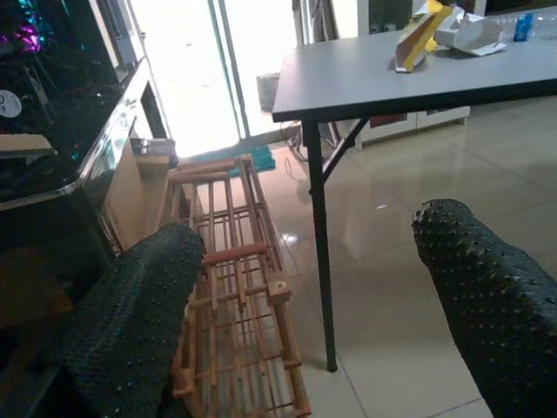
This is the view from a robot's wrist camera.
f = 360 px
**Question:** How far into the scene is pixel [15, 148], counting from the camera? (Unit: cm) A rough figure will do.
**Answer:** About 48 cm.

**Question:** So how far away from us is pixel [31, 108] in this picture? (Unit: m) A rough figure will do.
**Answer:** About 0.64 m.

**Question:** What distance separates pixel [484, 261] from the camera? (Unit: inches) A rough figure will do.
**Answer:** About 3 in.

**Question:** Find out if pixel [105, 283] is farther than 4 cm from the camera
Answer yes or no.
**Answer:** Yes.

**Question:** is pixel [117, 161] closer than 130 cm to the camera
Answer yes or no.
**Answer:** Yes.

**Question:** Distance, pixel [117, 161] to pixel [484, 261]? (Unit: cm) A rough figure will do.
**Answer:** About 68 cm.

